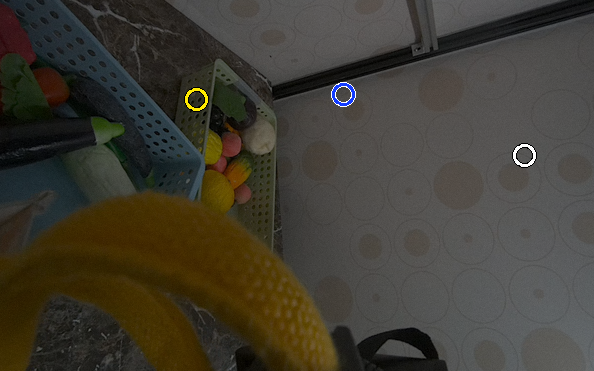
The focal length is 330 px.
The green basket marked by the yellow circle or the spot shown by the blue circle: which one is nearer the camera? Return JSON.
{"result": "green basket marked by the yellow circle"}

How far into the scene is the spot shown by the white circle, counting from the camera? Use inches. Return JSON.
{"result_in": 27.9}

